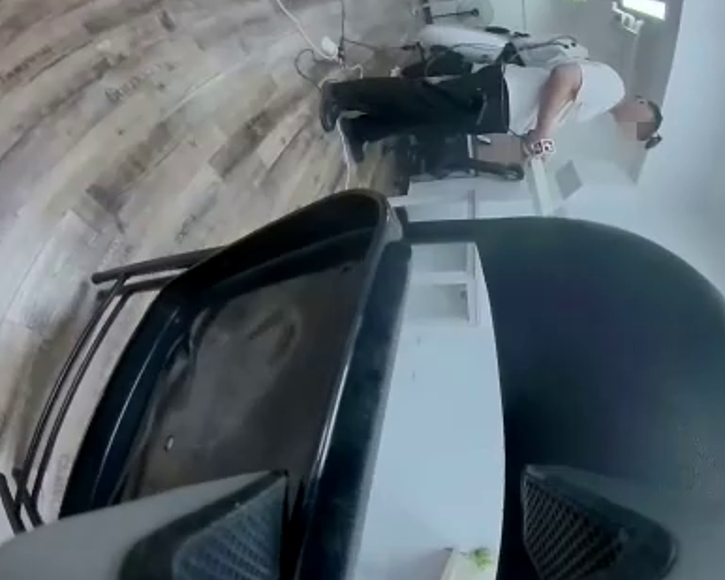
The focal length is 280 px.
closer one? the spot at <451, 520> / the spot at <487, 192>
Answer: the spot at <451, 520>
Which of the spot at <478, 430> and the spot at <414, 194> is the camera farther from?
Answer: the spot at <414, 194>
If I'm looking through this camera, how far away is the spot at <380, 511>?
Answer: 1.41 m
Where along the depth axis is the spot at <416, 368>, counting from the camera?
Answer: 1.91 m
